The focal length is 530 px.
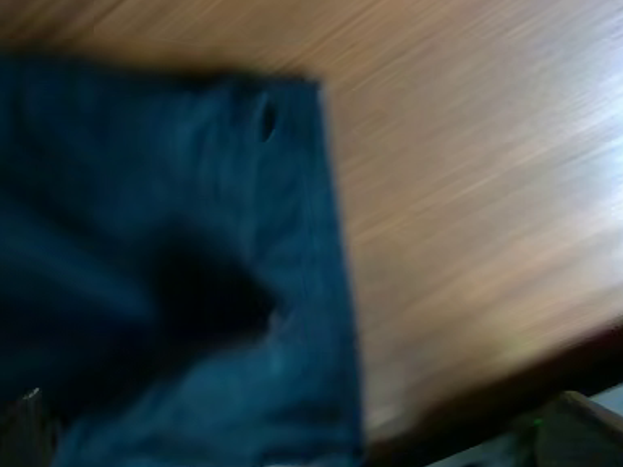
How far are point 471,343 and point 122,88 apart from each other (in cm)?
25.4

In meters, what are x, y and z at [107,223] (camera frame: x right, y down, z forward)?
(-0.120, -0.006, 0.306)

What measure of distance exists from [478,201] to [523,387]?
0.134 meters

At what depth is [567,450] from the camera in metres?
0.089

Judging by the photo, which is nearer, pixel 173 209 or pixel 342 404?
pixel 173 209

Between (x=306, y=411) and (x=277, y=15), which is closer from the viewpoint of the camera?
(x=277, y=15)

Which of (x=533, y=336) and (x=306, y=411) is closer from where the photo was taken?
(x=533, y=336)

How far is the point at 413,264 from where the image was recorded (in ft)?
1.017

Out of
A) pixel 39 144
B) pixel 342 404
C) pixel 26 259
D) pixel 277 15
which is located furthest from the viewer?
pixel 342 404

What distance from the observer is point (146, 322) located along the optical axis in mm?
333

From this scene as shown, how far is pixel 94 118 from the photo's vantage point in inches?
11.00

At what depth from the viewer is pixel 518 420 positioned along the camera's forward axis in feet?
1.061

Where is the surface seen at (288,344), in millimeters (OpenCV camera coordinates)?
(-15, 71, 334)

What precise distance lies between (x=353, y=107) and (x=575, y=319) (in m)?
0.184

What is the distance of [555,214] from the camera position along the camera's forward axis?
0.290 meters

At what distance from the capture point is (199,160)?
28.4cm

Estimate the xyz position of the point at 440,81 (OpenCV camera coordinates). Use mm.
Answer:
(65, -77, 265)

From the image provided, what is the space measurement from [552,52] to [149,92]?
0.204 metres

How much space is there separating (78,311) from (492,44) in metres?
0.287

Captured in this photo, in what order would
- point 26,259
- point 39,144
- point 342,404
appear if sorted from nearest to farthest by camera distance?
point 39,144, point 26,259, point 342,404

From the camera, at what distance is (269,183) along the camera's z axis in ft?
0.954

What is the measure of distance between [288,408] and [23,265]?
0.194 m

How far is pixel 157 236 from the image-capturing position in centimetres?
30.8
